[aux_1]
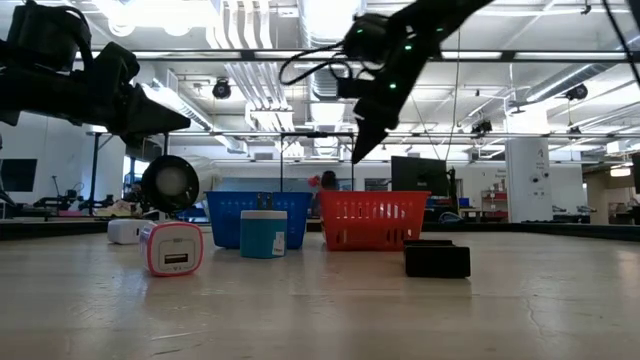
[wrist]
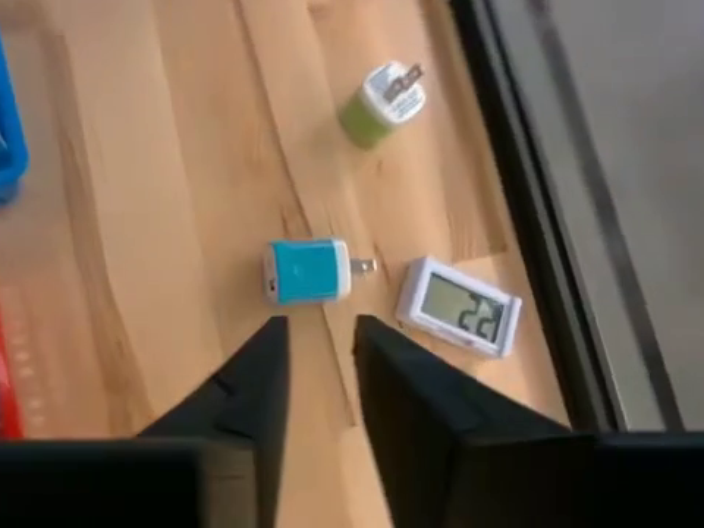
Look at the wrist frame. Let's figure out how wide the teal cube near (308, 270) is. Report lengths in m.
0.028 m
